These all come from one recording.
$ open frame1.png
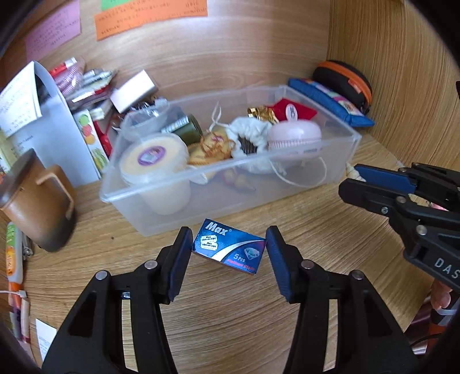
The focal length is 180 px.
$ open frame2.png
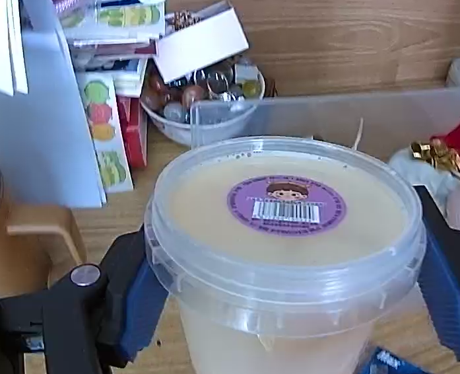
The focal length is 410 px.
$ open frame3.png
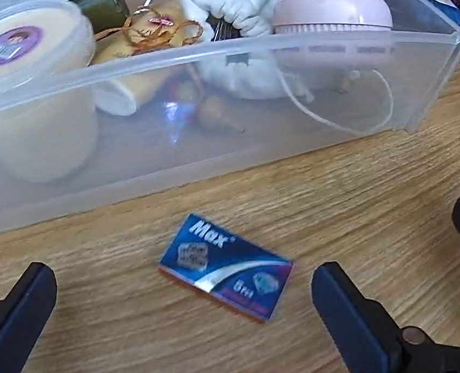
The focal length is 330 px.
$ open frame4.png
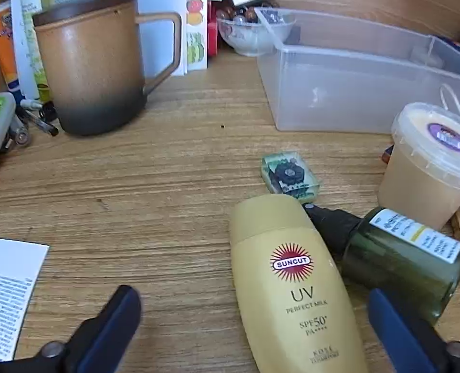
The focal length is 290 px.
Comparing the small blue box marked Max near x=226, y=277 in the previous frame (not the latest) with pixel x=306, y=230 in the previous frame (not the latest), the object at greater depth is pixel x=306, y=230 in the previous frame (not the latest).
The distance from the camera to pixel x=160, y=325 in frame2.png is 0.256 m.
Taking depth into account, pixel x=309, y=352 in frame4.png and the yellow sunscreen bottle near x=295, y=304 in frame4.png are 0.018 m apart.
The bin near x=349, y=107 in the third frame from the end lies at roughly 0.297 m from the camera.
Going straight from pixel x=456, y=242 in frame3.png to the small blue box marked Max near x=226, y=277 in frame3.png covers 0.132 m.
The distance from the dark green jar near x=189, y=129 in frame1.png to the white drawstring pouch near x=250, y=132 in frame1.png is 0.078 m.
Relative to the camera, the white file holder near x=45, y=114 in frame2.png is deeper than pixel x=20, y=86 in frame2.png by 0.077 m.
